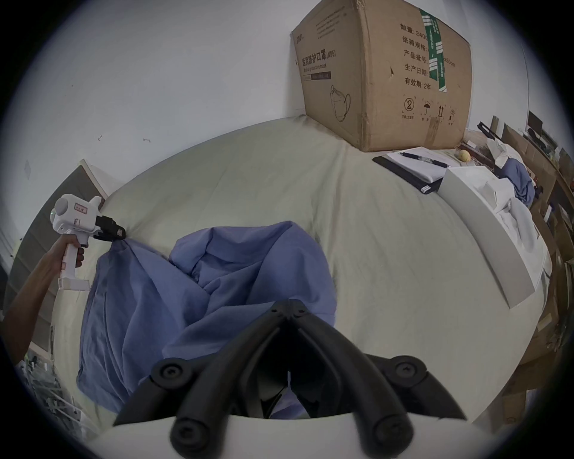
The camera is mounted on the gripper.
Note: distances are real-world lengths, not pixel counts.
Estimate the distance that separates point (289, 178) and point (239, 239). Round it. -> 8 in
Estimate depth: point (167, 244). Round it. -> 11 in
Distance from camera: which is greater, point (192, 241) or point (422, 184)? -> point (422, 184)
Okay, point (333, 107) versus point (239, 239): which one's closer to the camera? -> point (239, 239)
Give me the range from the camera to point (289, 178). Round it. -> 14 in
How far would I have to move to get from point (192, 241) to point (333, 107) in a straight line? Round it. -> 23 in
How far from the camera would you say point (355, 101) is? Round it. -> 14 in
